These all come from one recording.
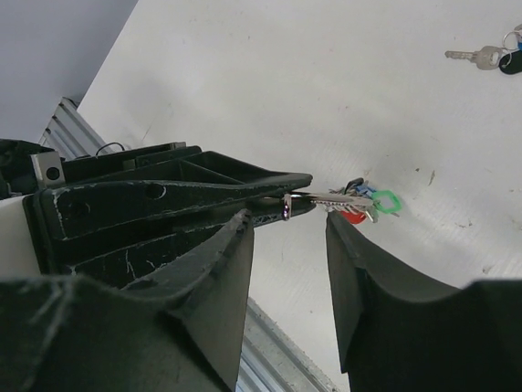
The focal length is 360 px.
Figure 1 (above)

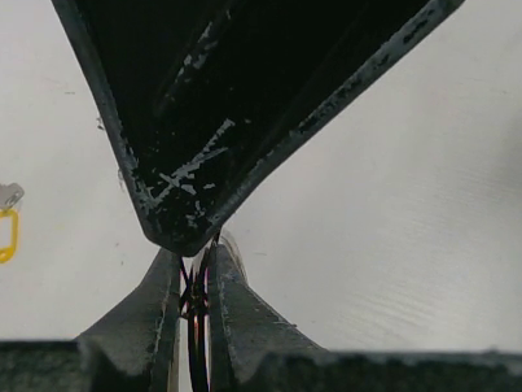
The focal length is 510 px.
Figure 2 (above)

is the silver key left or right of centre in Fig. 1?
right
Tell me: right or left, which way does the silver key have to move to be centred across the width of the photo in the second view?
right
